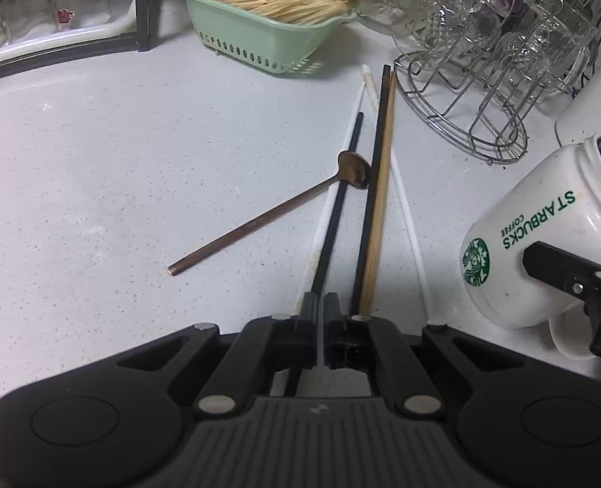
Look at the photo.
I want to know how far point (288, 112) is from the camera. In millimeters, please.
252 mm.

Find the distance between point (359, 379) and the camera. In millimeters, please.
174 mm.

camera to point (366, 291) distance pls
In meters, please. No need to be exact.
0.20 m.

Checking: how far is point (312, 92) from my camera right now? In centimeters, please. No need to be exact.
27 cm.

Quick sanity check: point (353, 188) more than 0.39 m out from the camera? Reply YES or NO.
NO.

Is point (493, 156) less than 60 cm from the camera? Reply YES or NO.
YES.

